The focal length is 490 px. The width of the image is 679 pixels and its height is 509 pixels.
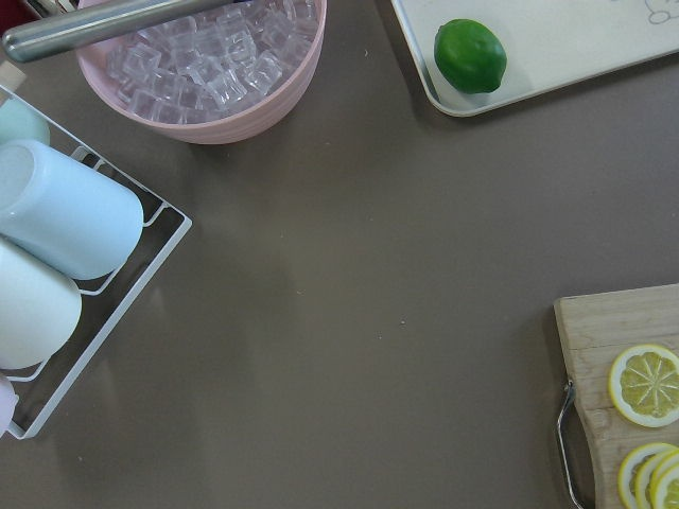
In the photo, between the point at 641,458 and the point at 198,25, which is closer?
the point at 641,458

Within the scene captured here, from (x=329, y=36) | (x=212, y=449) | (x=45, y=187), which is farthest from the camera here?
(x=329, y=36)

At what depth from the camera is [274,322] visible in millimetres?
413

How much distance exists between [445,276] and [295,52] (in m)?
0.216

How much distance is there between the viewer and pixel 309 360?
1.325 ft

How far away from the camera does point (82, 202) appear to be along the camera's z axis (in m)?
0.306

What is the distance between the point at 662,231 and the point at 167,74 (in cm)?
42.0

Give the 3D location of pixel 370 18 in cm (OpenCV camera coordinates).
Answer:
(2.9, -22.7, 46.8)

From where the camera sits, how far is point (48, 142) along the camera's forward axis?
340 millimetres

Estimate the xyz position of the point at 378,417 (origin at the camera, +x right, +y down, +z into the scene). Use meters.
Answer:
(0.030, 0.126, 0.389)

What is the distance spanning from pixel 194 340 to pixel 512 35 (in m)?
0.392

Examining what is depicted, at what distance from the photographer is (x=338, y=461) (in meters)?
0.385

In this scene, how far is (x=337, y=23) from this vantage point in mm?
470

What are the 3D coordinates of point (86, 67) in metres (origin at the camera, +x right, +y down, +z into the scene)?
(-0.191, -0.144, 0.371)

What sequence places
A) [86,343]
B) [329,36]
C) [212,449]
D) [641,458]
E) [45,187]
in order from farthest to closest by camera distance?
[329,36], [86,343], [212,449], [641,458], [45,187]

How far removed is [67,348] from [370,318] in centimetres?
26.1

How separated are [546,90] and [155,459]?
452 mm

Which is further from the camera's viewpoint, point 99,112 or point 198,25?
point 99,112

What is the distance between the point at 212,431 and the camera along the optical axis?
39.9 centimetres

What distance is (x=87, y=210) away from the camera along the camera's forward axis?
31.0cm

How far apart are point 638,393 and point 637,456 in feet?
0.143

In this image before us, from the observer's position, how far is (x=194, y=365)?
0.412m

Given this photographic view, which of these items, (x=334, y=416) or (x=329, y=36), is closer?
(x=334, y=416)
